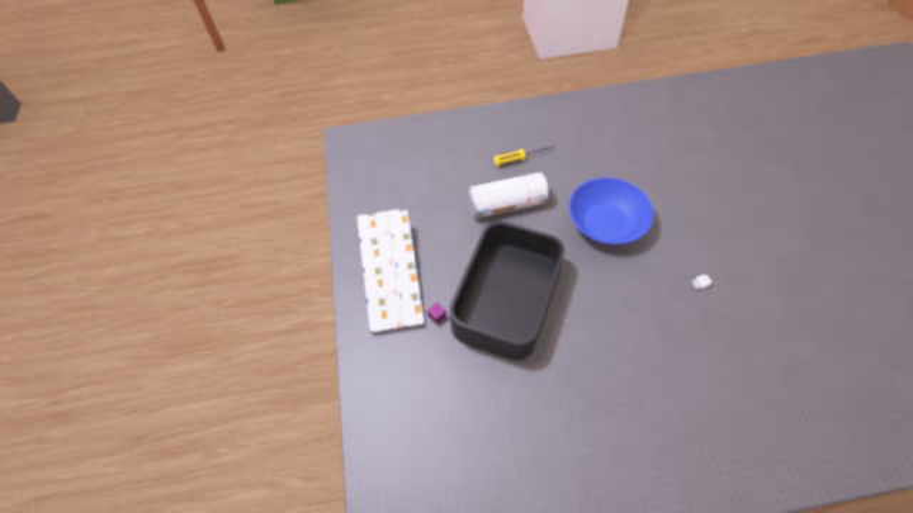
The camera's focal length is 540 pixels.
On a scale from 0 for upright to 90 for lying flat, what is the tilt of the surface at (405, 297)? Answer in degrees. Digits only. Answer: 78
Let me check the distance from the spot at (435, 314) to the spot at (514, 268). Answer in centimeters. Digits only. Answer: 15.4
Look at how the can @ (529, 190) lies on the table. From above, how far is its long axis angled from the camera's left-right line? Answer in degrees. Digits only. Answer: 14
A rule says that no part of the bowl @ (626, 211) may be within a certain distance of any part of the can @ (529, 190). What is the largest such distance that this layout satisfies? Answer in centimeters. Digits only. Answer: 3.6
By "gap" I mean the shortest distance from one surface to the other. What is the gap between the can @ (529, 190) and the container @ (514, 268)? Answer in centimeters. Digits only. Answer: 4.5
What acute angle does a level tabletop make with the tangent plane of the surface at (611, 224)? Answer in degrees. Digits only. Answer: 0
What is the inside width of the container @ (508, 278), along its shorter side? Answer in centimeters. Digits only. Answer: 12.2
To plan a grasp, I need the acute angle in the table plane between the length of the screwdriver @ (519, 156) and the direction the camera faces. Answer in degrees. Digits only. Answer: 76
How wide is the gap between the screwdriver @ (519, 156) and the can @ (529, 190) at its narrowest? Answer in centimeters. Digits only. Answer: 6.0
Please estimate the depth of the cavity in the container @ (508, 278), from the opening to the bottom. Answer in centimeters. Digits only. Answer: 5.4
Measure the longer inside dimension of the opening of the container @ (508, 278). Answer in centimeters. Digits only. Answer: 18.6
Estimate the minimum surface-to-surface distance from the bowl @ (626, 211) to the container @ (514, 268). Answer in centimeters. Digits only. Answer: 5.2
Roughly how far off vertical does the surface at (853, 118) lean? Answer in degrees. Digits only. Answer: 90
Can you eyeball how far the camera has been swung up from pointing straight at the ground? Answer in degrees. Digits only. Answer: 33
